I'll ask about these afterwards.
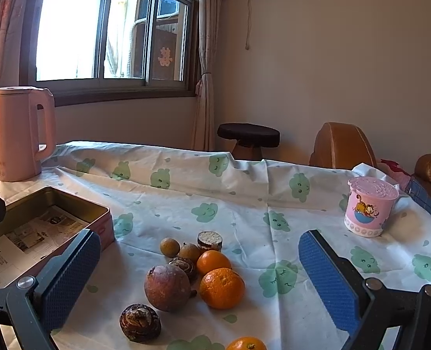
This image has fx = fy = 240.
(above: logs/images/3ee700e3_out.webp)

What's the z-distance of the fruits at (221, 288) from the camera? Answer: Approximately 8.5 inches
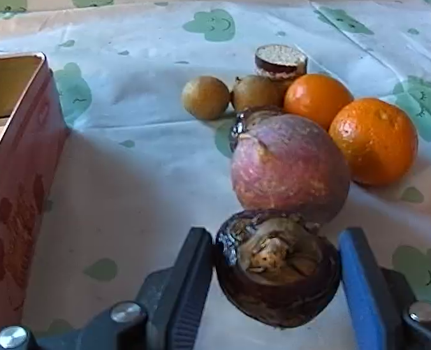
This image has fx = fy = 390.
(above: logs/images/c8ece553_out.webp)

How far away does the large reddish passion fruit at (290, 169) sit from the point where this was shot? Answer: Approximately 5.4 inches
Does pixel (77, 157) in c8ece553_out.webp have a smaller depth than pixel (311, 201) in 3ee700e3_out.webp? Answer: Yes
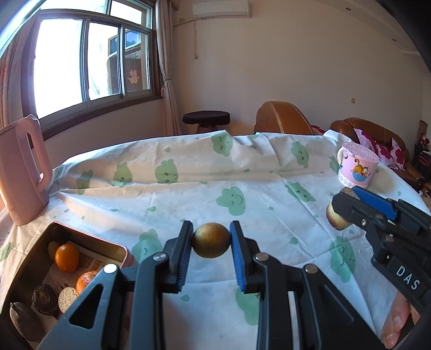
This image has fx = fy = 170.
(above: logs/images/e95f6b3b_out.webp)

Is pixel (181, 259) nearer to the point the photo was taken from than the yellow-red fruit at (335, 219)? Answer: Yes
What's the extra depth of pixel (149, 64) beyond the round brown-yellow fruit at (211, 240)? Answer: Approximately 59.5 inches
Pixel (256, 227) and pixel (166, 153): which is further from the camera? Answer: Pixel (166, 153)
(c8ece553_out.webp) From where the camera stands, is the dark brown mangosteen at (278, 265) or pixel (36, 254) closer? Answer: The dark brown mangosteen at (278, 265)
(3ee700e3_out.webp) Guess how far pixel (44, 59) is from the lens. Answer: Approximately 39.4 inches
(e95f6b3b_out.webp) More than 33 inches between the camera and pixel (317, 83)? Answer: Yes
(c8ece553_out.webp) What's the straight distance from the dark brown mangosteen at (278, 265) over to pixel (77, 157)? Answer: Approximately 5.3 inches
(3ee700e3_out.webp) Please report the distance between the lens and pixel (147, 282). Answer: Approximately 8.1 inches
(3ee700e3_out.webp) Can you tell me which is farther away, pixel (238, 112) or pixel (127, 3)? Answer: Pixel (238, 112)
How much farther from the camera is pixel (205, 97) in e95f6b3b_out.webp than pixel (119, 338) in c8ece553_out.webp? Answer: 82.0 inches
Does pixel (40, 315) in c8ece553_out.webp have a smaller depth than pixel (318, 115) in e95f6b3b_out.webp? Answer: Yes
